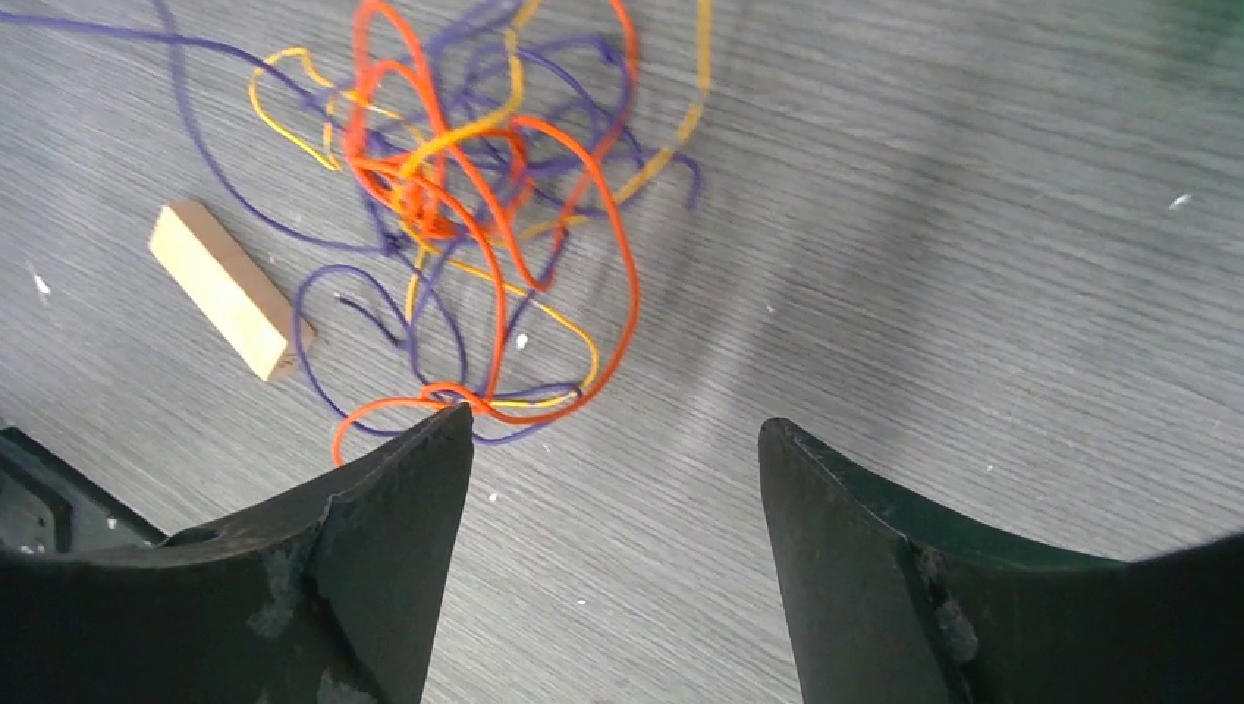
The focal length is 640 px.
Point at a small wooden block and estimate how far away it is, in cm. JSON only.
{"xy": [235, 294], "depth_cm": 23.9}
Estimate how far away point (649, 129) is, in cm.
17.7
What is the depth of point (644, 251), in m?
0.187
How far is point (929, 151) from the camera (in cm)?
15.2
